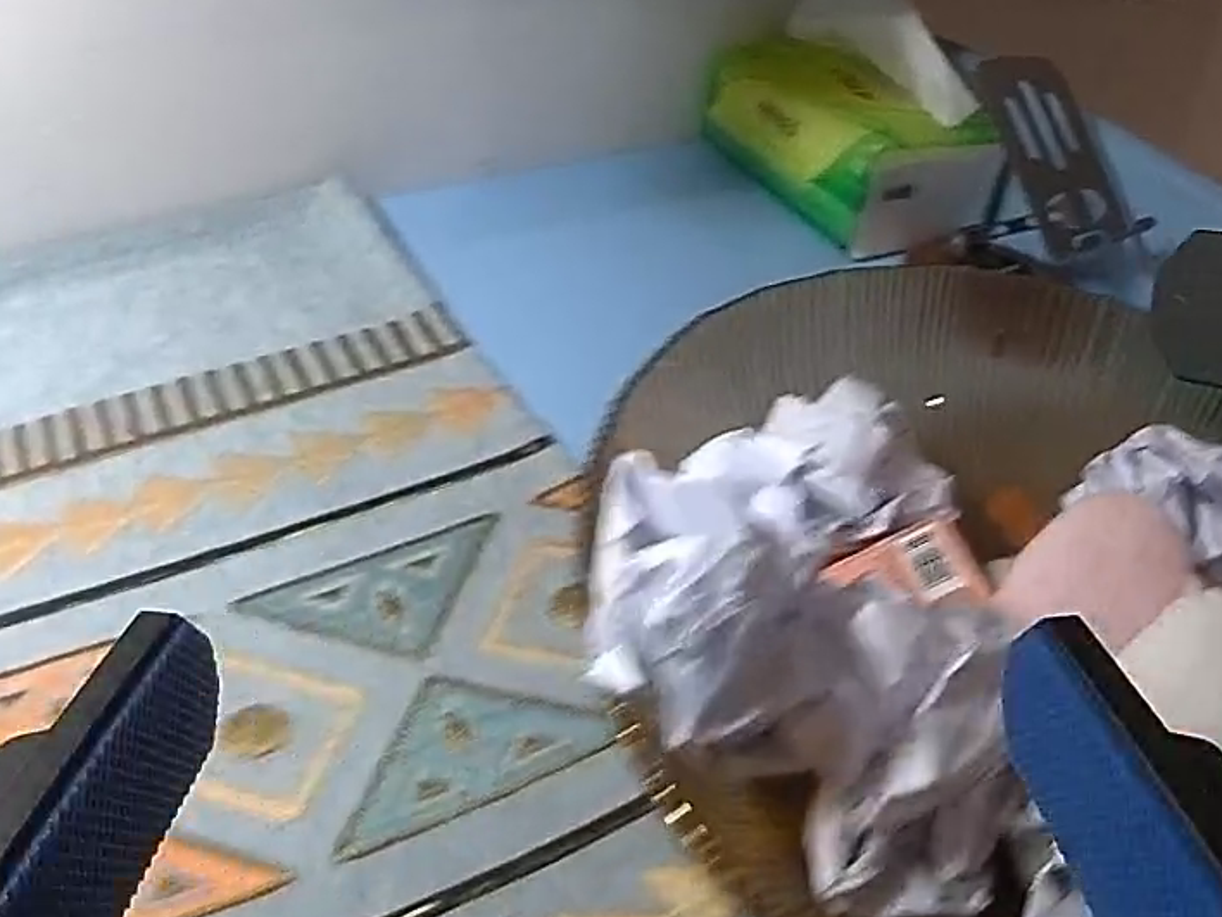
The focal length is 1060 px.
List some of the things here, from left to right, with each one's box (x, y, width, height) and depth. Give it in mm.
1. green tissue pack: [702, 36, 301, 221], 479 mm
2. pastel plush ball: [996, 492, 200, 163], 222 mm

